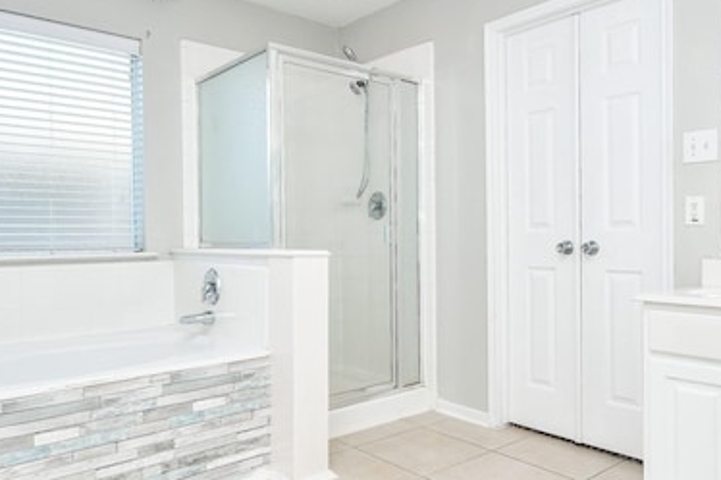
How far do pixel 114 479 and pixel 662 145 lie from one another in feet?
7.66

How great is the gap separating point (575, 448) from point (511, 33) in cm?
199

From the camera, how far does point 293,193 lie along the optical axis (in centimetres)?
276

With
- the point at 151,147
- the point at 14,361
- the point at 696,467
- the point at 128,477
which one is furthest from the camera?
the point at 151,147

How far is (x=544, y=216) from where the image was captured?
2720mm

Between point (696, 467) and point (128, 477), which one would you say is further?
point (128, 477)

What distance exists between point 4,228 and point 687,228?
9.54 ft

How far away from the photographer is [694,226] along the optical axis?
6.98ft

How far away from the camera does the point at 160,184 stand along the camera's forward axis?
3.11 m

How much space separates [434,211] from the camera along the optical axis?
10.5ft

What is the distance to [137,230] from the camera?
3067 millimetres

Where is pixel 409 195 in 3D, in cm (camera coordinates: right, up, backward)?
(28, 25, -320)

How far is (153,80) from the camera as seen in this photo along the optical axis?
10.1 feet

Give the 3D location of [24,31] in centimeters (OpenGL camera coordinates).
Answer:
(-155, 97, -275)

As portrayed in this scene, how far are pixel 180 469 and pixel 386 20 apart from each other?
8.71ft

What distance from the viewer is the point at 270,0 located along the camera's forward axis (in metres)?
3.39

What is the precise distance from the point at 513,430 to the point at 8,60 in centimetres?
294

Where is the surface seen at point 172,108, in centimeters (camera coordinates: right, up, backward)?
(-100, 71, -315)

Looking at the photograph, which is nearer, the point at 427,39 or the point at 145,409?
the point at 145,409

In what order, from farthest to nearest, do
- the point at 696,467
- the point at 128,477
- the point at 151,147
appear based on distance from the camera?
the point at 151,147 → the point at 128,477 → the point at 696,467

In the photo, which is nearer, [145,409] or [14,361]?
[145,409]

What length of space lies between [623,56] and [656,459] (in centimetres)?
160

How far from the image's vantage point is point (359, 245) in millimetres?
3035
